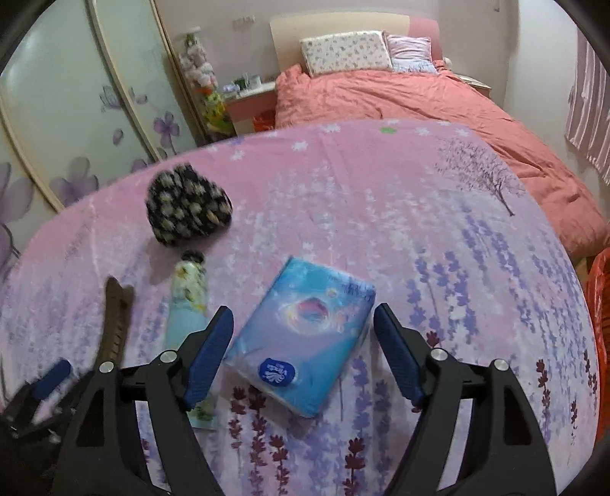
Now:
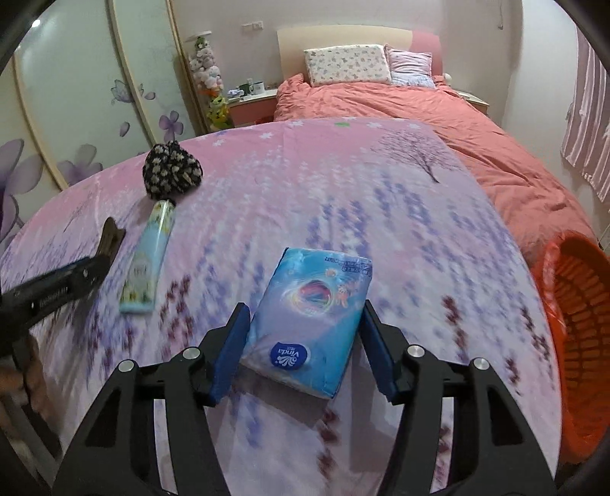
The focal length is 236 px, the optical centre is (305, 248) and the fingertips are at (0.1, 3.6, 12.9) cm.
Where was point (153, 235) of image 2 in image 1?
[187, 317]
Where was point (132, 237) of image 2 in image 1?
[148, 304]
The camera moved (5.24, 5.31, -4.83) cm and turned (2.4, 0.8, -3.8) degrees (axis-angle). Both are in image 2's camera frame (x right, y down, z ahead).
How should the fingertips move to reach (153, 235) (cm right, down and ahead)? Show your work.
Match in image 1: (187, 317)
Lens distortion: too large to triangulate
Depth by eye ≈ 16.7 cm
Right of the camera ≈ -12.6 cm
Down from the camera ≈ -1.1 cm
Offset = (right, down, depth) − fingertips = (-12.6, -1.1, 16.7) − (0.1, 3.6, 12.9) = (-12.7, -4.7, 3.8) cm
Between the fingers? no
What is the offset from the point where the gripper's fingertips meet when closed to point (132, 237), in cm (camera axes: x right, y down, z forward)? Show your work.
Match in image 1: (148, 304)
Lens distortion: too large to triangulate
Depth by eye ≈ 19.8 cm
Right of the camera ≈ -18.1 cm
Down from the camera ≈ -1.1 cm
Offset = (right, down, depth) − fingertips = (-18.1, -1.1, 19.8) − (0.1, 3.6, 12.9) = (-18.2, -4.7, 6.9) cm
Between the fingers? no
